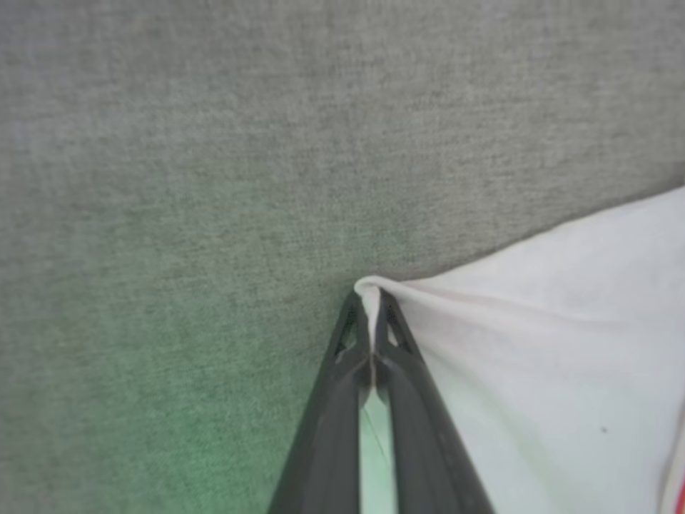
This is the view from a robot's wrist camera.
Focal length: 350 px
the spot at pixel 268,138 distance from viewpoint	10.4 centimetres
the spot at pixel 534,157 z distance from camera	10.6 centimetres
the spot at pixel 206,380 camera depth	11.0 centimetres
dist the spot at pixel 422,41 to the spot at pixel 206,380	12.2 centimetres
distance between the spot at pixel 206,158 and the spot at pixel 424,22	7.7 centimetres
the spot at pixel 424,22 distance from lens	10.1 centimetres
